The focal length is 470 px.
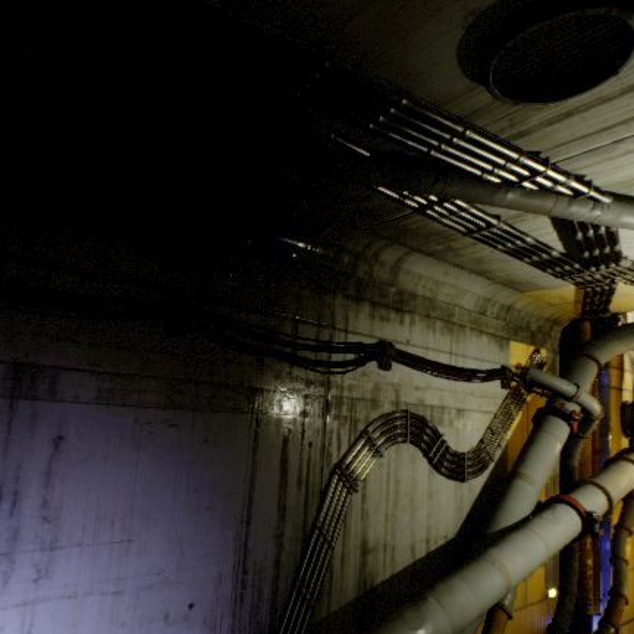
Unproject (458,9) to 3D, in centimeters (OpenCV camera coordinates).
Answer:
(73, -161, 266)

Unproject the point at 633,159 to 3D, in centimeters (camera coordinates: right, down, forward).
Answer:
(247, -122, 403)

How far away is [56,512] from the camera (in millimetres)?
3618

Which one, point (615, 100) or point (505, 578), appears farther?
point (505, 578)

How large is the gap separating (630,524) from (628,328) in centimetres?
435

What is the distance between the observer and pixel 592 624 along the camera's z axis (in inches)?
354

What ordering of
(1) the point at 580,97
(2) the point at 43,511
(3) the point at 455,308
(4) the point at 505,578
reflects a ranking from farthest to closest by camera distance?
(3) the point at 455,308
(4) the point at 505,578
(2) the point at 43,511
(1) the point at 580,97

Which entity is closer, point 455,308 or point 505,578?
point 505,578

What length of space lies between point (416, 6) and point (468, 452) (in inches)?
246

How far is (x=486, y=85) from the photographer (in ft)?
10.2

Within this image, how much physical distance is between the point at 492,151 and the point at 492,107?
13.8 inches

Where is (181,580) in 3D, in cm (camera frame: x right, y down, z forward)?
(-131, 252, 424)

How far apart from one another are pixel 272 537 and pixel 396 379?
2696 mm

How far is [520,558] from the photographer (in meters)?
5.87

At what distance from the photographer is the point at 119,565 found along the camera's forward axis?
12.8 feet

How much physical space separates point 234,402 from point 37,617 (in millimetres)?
2445

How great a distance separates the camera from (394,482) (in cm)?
627

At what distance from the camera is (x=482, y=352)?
7935 mm

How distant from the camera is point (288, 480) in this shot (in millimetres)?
5165

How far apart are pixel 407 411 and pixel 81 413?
4.19m

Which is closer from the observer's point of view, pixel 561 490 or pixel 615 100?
pixel 615 100

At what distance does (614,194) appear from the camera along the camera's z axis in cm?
462

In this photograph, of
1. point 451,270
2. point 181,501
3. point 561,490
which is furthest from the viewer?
point 561,490
